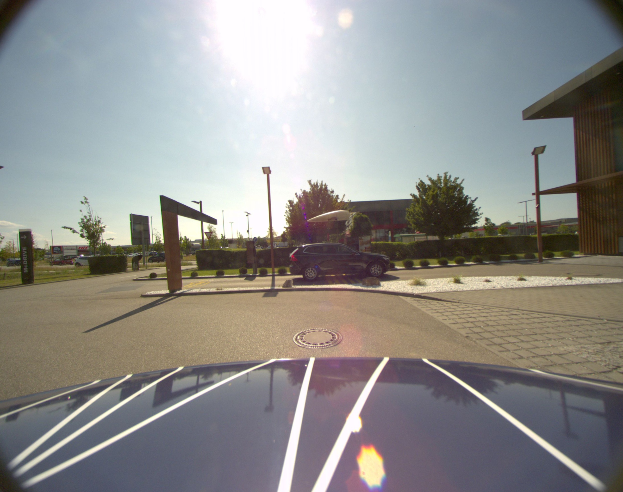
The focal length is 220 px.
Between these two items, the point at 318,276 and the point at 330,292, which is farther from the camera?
the point at 318,276

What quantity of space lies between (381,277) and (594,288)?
19.2 ft

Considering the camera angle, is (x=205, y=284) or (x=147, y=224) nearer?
(x=205, y=284)

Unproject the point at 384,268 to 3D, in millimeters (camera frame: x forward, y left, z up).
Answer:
(9618, -3151, -872)

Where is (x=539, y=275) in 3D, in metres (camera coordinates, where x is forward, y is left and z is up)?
(8.63, -8.93, -1.06)

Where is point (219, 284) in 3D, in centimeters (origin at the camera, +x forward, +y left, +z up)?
(1041, 443, -172)

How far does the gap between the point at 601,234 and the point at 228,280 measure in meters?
19.9

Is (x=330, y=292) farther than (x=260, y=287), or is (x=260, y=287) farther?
(x=260, y=287)

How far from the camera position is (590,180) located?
11976mm

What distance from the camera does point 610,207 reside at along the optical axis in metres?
11.2

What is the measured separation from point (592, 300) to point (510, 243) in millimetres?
15759

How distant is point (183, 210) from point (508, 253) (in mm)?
22455

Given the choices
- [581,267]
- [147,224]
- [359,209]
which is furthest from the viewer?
[359,209]

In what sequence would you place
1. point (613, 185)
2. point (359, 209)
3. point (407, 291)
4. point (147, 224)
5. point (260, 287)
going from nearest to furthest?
point (407, 291) → point (260, 287) → point (613, 185) → point (147, 224) → point (359, 209)

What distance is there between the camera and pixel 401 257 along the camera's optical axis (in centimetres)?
1762

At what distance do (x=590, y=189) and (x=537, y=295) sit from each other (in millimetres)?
12273

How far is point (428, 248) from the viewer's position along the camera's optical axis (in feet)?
56.5

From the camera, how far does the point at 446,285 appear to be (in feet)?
24.0

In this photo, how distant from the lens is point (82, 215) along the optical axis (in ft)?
58.4

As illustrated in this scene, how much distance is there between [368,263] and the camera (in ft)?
31.0

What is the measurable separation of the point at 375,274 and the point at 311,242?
8.81 m

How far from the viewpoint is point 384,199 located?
54.4 metres

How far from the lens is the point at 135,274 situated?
17152mm
